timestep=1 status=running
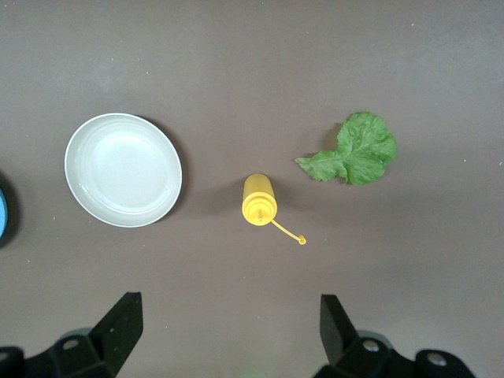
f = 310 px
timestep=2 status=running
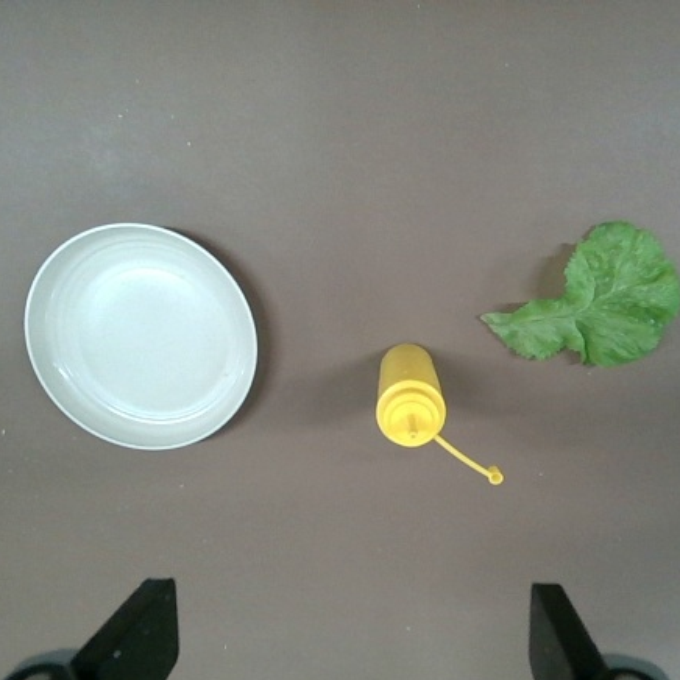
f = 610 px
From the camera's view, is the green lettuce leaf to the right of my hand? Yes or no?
yes

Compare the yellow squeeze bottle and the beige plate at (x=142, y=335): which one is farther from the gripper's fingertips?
the beige plate

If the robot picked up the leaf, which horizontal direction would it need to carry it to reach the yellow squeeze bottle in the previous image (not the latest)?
left

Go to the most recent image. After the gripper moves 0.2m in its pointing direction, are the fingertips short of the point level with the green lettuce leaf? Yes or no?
yes

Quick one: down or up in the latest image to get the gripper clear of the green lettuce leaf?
down

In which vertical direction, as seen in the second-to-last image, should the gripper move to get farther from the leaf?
down

